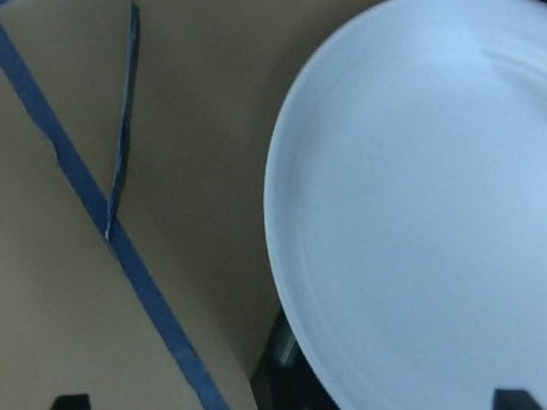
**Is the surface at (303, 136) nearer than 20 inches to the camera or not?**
Yes

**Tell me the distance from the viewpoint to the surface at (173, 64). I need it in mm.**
Approximately 284 millimetres.

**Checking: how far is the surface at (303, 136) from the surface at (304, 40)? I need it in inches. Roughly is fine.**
Estimated: 2 inches.

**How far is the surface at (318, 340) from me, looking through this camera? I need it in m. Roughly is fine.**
Approximately 0.26 metres.

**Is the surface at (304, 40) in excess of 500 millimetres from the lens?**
No

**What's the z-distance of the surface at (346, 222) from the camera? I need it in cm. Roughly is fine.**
28 centimetres or so.

